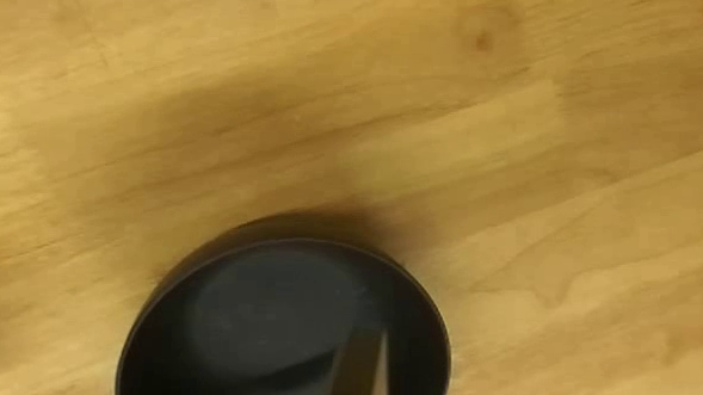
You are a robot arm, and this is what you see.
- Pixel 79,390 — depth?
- 20.0 inches
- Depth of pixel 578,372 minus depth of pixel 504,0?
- 4.3 inches
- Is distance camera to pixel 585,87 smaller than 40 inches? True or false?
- True
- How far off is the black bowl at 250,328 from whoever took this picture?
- 19.8 inches
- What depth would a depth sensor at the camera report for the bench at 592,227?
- 20.5 inches
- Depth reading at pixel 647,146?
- 19.8 inches
